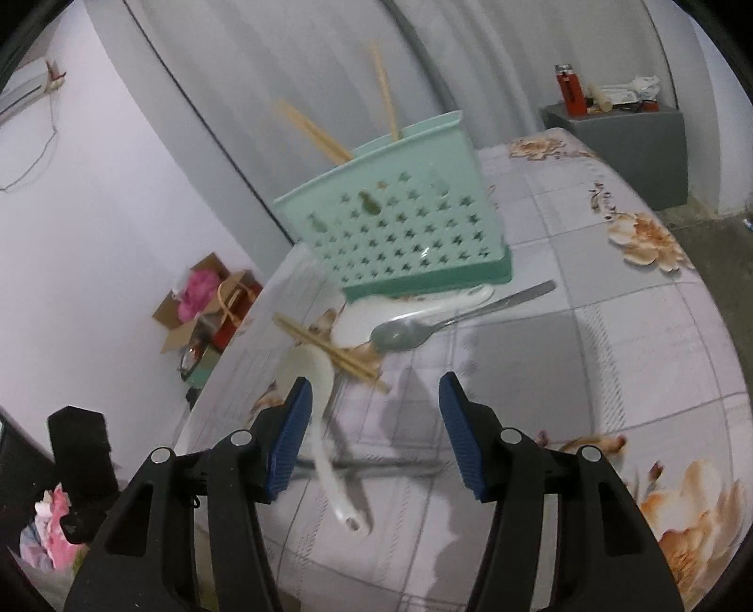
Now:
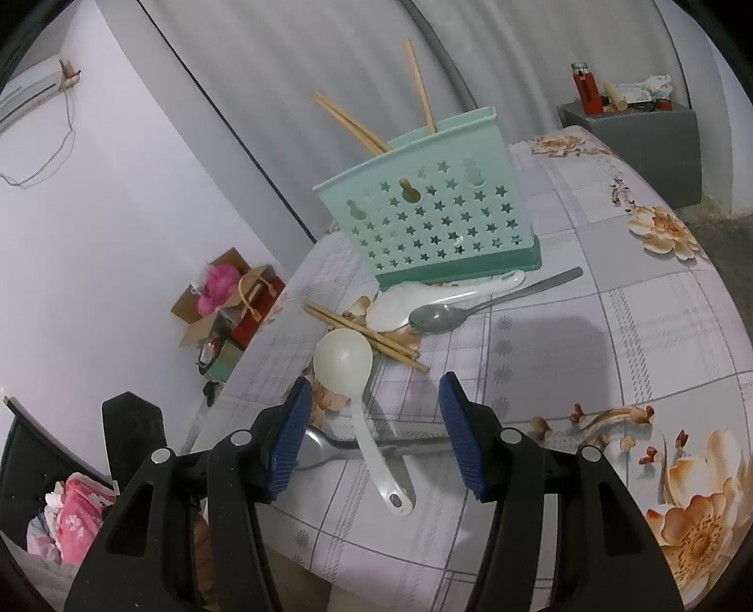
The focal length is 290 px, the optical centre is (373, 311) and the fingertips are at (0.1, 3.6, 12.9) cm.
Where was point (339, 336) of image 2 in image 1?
[301, 354]
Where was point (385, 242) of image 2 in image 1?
[348, 255]
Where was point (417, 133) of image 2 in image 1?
[381, 140]
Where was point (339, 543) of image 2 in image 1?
[301, 561]
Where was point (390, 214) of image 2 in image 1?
[353, 226]
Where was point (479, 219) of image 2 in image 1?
[445, 230]
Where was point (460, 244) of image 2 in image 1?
[426, 257]
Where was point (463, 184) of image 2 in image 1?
[426, 194]
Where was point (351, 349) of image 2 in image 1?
[312, 367]
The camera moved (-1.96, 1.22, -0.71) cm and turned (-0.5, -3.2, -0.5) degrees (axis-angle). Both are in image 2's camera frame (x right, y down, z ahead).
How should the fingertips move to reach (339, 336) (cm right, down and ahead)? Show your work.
In image 1: (301, 354)
Lens distortion: too large to triangulate
Depth by eye ≈ 27.0 cm
Right of the camera = (x − centre x) × depth ÷ focal length = (339 − 373) × 27.0 ÷ 290 = -3.2 cm
Down from the camera = (y − centre y) × depth ÷ focal length = (336 − 311) × 27.0 ÷ 290 = 2.3 cm
Offset = (right, down, depth) − fingertips = (-3.2, 2.3, 27.0) − (0.1, 3.6, 12.9) = (-3.3, -1.3, 14.1) cm
Between the fingers? no
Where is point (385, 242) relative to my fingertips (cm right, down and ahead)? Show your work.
In image 1: (348, 255)
Lens distortion: small
With the camera's turn undone = (348, 255) rotated by (0.5, 3.2, 0.5) degrees = (365, 252)
Shift in x = 365 − 385 = -20 px
Pixels from centre = 365 − 373 = -8 px
Depth = (focal length × move right − pixels from centre × move ahead) ÷ shift = (290 × (-1.96) − (-8) × (-0.71)) ÷ (-20) = (-568.4 − 5.68) ÷ (-20) = -574.08 ÷ (-20) = 28.7 cm
Right of the camera ≈ 1.2 cm
Down from the camera ≈ -7.0 cm
Offset = (right, down, depth) − fingertips = (1.2, -7.0, 28.7) − (0.1, 3.6, 12.9) = (1.1, -10.6, 15.8) cm
Between the fingers? no
